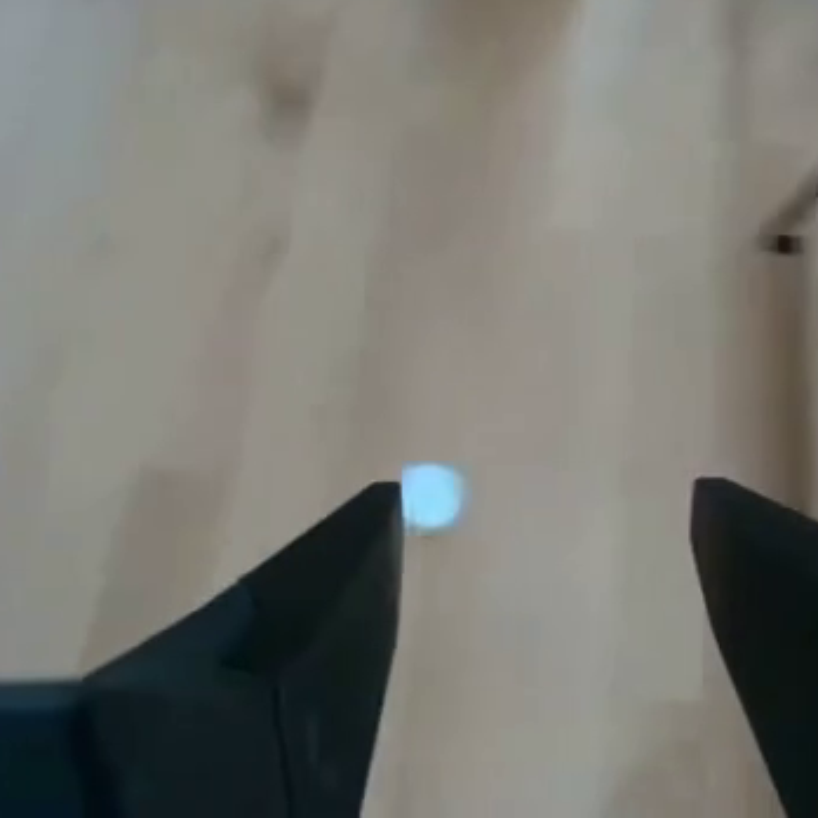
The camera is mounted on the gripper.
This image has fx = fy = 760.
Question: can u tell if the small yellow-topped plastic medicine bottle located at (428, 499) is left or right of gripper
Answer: left

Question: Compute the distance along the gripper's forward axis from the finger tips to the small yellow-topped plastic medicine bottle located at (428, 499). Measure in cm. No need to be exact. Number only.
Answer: 18

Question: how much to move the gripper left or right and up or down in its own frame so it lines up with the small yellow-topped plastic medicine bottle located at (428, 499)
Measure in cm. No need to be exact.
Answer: 3 to the left / 9 down

